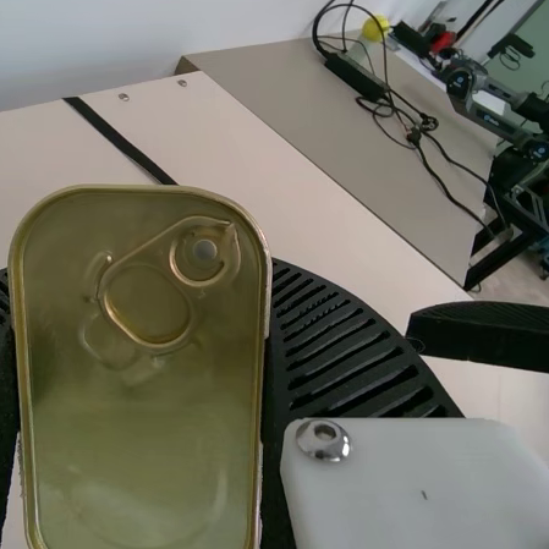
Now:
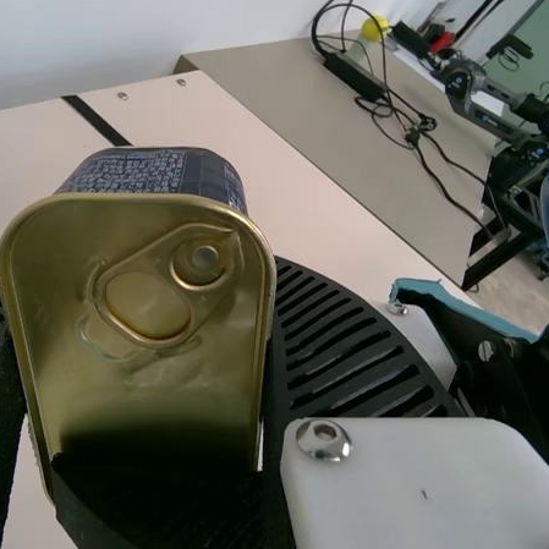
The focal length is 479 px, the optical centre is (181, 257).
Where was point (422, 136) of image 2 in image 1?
[423, 136]
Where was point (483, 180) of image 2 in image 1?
[485, 179]
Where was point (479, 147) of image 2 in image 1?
[481, 146]
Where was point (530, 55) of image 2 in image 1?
[531, 54]
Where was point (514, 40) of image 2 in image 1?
[515, 39]
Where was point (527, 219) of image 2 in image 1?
[529, 218]
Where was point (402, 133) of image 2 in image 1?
[404, 133]
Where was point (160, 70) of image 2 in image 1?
[161, 71]
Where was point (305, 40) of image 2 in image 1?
[305, 41]
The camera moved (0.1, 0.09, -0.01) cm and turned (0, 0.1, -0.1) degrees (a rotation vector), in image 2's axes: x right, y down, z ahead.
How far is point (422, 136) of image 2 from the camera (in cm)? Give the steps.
In image 1: (423, 136)
Lens distortion: small
With the camera's turn undone = (423, 136) rotated by (0, -0.1, 0.1) degrees = (422, 137)
Disparity in y = 137 − 136 = 1 px, too small to triangulate
Estimated depth ≈ 109.3 cm
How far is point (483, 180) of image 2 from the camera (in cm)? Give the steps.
In image 1: (485, 179)
Lens distortion: small
With the camera's turn undone = (485, 179) rotated by (0, -0.1, 0.1) degrees = (484, 180)
Disparity in x = 484 − 483 = 1 px, too small to triangulate
Estimated depth ≈ 108.2 cm
